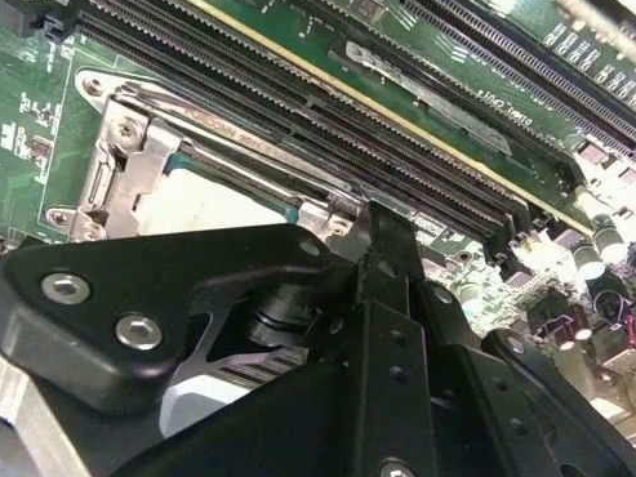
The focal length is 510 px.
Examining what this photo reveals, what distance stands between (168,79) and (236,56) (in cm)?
2.2

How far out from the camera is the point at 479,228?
0.161m

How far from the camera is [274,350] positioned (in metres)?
0.111

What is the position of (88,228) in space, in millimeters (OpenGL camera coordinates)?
(-78, 3, -177)

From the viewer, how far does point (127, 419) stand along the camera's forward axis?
0.073m

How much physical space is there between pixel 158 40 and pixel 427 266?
10.6 cm

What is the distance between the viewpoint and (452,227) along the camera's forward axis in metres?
0.163

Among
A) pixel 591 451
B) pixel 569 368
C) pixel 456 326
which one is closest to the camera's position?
pixel 591 451

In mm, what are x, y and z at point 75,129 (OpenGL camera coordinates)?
(-73, 33, -159)

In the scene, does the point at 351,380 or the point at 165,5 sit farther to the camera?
the point at 165,5

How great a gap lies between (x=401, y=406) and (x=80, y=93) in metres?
0.129

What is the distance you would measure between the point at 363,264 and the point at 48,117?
106 millimetres

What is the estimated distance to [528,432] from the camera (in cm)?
8.1

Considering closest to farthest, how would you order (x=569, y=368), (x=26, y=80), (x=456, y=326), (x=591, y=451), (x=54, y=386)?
1. (x=54, y=386)
2. (x=591, y=451)
3. (x=456, y=326)
4. (x=26, y=80)
5. (x=569, y=368)

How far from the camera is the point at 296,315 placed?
0.369 ft

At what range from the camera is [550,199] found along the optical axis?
0.401 ft

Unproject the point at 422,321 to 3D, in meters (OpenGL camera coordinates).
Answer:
(0.024, -0.019, -0.115)

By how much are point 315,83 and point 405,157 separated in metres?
0.033

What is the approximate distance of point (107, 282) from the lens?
80 mm

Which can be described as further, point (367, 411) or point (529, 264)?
point (529, 264)

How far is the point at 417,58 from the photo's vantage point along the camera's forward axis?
134 mm

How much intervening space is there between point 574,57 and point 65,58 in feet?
0.445

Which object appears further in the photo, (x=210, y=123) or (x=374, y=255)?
(x=210, y=123)
